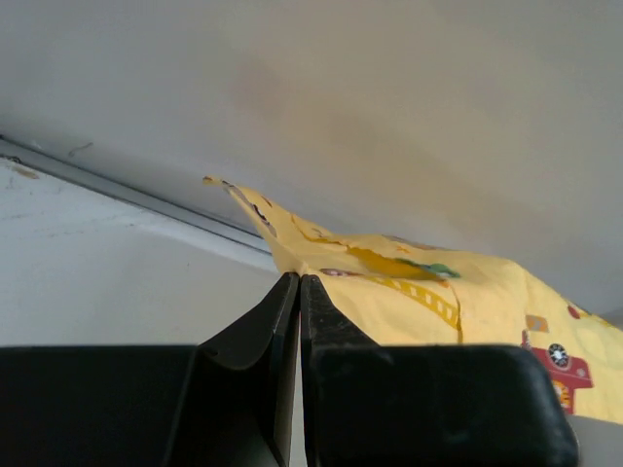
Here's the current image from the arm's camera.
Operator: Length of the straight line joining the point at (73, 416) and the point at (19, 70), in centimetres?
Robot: 55.3 centimetres
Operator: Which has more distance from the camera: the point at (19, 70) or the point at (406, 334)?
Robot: The point at (19, 70)
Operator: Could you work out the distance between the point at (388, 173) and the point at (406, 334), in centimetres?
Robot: 33.8 centimetres
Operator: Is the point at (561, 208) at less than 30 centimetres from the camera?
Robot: Nope
